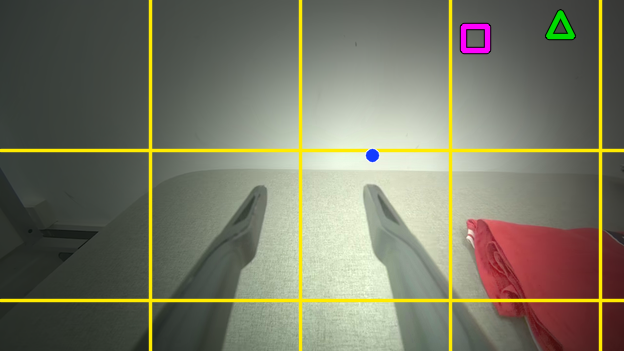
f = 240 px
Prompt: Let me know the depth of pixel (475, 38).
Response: Depth: 52.8 cm.

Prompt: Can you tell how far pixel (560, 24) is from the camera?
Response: That's 50.7 cm.

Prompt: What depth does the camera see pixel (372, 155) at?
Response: About 65.2 cm from the camera.

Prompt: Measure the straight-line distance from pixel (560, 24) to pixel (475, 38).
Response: 20.6 cm

